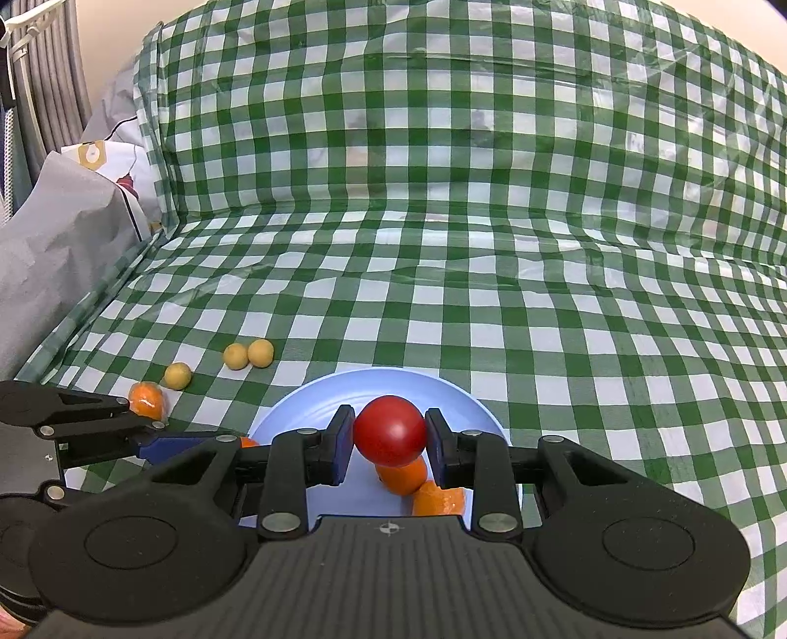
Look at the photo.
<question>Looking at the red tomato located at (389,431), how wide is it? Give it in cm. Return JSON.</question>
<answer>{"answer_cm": 2.7}</answer>
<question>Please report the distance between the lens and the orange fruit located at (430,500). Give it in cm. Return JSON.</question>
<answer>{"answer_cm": 21.2}</answer>
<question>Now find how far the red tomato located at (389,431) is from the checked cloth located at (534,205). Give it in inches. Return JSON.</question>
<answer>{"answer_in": 19.5}</answer>
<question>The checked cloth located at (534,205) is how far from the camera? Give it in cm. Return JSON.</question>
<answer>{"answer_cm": 51.0}</answer>
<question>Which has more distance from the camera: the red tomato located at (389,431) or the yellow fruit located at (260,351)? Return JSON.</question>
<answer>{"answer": "yellow fruit"}</answer>
